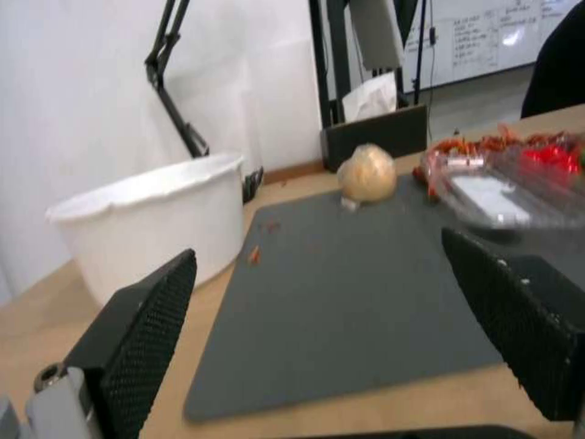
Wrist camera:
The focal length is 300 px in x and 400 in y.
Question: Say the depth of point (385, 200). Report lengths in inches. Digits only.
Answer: 16.9

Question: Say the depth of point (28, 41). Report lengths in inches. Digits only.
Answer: 27.3

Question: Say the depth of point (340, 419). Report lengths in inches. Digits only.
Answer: 6.3

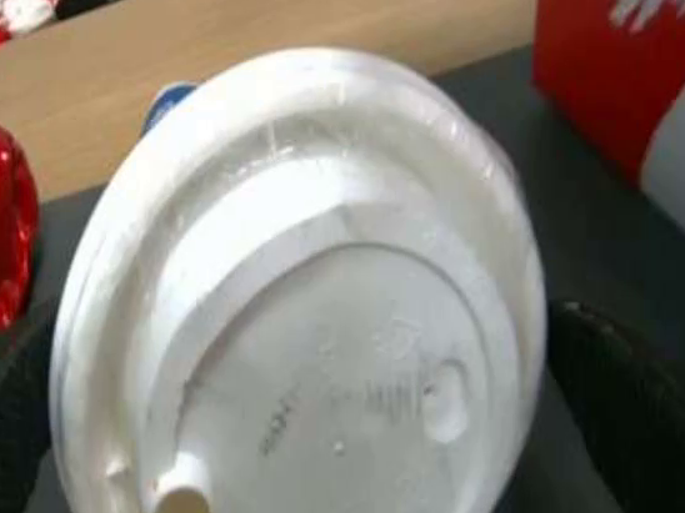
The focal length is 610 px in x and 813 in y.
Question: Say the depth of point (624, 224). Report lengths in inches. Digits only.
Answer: 7.8

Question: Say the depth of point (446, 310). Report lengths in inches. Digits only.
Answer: 4.1

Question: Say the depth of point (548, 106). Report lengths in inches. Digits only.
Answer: 9.8

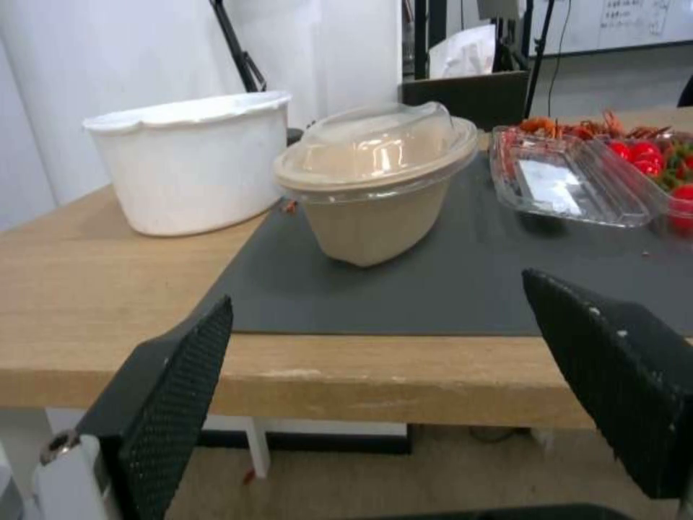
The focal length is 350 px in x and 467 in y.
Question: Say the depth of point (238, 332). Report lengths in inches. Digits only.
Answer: 9.0

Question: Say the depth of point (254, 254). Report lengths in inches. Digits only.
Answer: 12.5

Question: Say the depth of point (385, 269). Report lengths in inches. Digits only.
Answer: 10.6

